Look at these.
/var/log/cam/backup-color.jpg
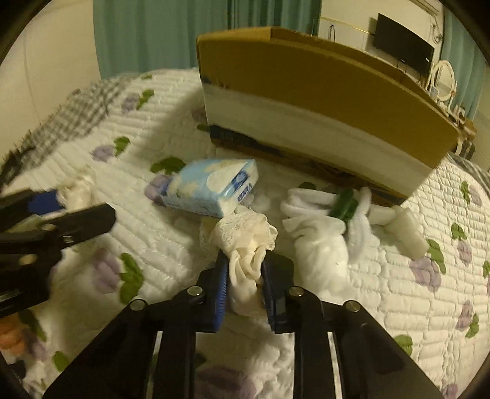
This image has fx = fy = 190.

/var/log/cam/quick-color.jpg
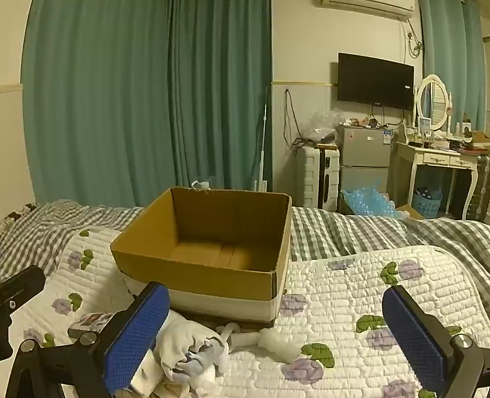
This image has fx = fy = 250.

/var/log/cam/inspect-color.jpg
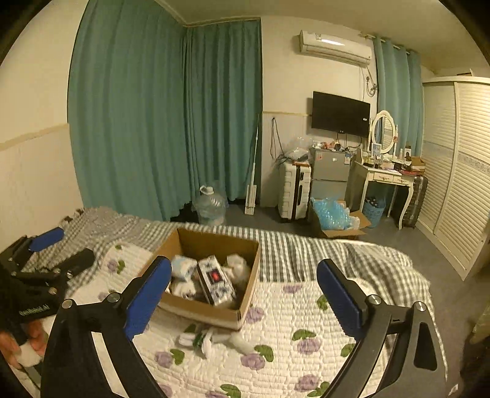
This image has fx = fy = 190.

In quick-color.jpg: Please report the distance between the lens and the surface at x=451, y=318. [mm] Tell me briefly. The depth is 217 millimeters.
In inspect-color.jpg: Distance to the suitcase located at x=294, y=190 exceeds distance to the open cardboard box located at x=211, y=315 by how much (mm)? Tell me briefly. Approximately 1424 millimeters.
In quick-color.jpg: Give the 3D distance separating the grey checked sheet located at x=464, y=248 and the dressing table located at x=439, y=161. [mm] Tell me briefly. About 1655 millimeters, straight-line.
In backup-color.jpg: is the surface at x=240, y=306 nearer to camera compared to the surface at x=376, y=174 yes
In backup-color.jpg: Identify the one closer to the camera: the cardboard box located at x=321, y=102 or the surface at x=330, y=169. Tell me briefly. The cardboard box located at x=321, y=102, by the look of it.
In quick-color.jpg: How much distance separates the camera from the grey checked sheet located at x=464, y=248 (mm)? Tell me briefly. Roughly 293 millimeters.
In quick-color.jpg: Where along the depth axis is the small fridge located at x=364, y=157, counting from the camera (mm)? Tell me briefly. 1617 millimeters or so.
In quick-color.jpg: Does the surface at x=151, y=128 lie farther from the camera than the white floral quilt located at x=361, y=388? yes
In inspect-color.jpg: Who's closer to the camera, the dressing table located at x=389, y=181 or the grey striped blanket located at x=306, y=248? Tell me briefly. Going with the grey striped blanket.
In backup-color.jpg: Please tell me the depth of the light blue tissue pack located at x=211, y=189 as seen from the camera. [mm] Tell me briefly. Roughly 117 millimeters.
